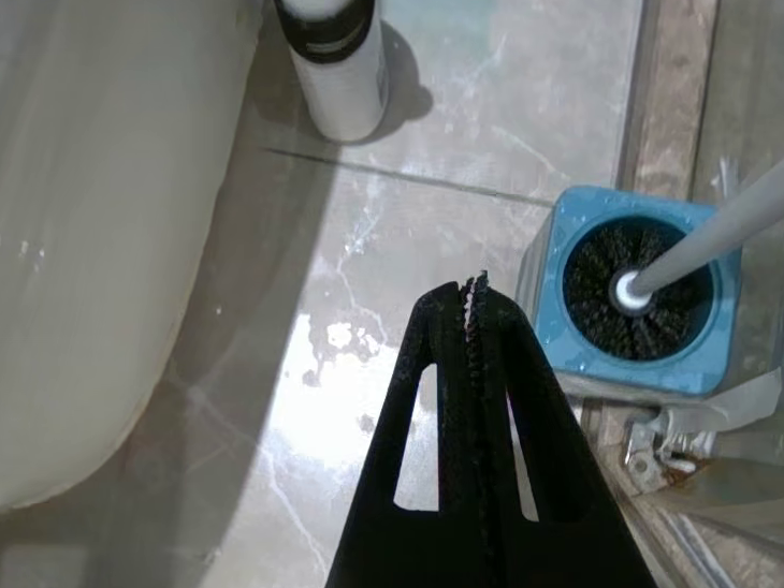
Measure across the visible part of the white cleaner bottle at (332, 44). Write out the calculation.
Physical size ≈ 6.4 cm
Opposite edges: (290, 49), (382, 39)
Size in pixels = sqrt((382 - 290)^2 + (49 - 39)^2) = 93 px
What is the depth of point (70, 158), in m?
0.35
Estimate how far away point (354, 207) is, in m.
0.56
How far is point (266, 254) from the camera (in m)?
0.56
